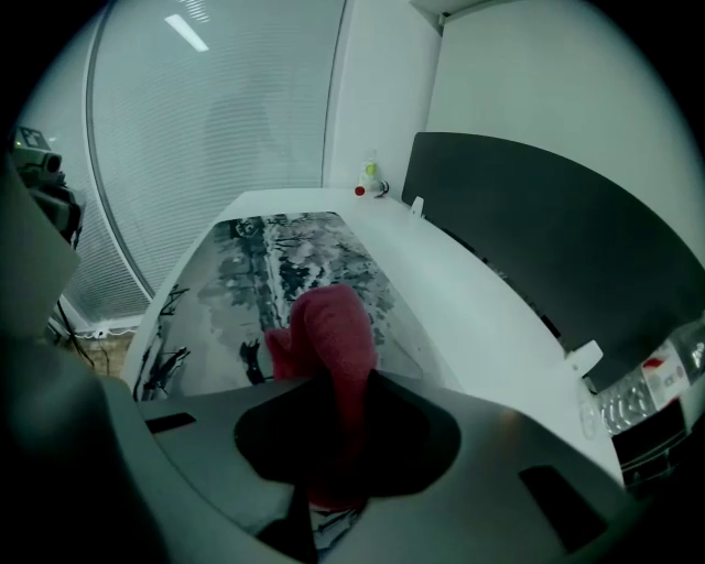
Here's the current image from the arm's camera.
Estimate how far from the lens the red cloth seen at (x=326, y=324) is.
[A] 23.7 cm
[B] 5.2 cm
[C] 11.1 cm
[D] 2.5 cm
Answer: [C]
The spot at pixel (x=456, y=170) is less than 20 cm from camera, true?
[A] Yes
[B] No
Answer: [B]
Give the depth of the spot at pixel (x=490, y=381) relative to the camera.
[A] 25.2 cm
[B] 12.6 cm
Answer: [B]
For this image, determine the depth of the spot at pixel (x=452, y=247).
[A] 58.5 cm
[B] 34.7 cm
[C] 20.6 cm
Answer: [B]
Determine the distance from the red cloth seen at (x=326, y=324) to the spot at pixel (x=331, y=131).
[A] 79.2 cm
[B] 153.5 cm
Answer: [A]
